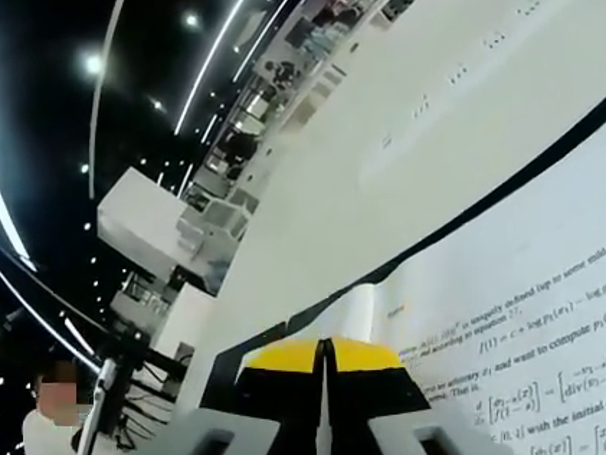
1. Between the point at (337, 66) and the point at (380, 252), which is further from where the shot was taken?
point at (337, 66)
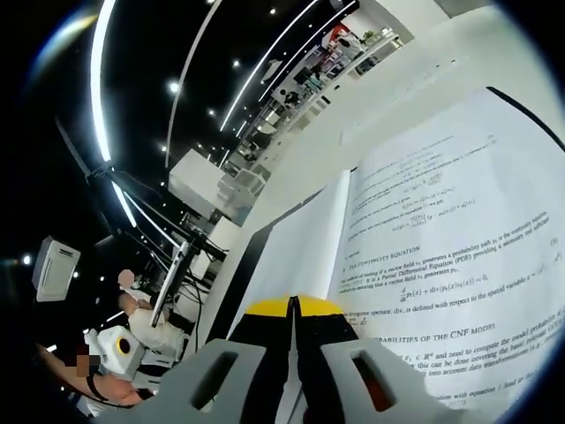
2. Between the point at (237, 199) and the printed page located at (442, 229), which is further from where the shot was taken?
point at (237, 199)
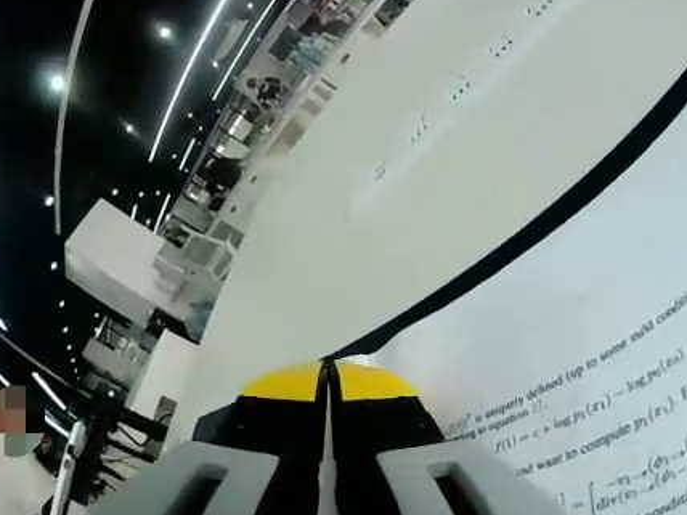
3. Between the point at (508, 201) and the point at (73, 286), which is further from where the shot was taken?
point at (73, 286)
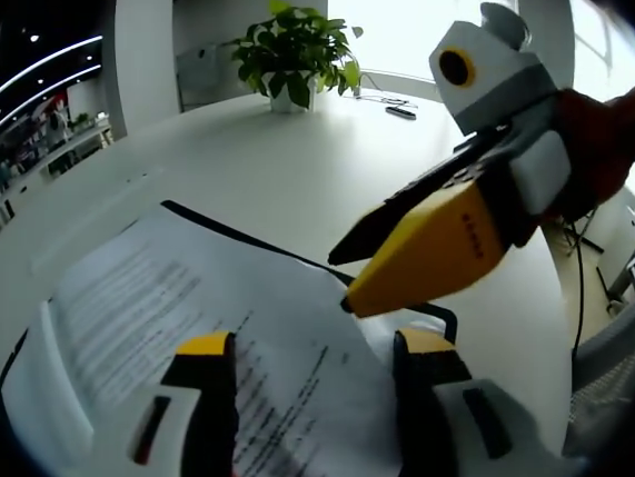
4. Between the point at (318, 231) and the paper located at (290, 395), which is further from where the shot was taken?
point at (318, 231)
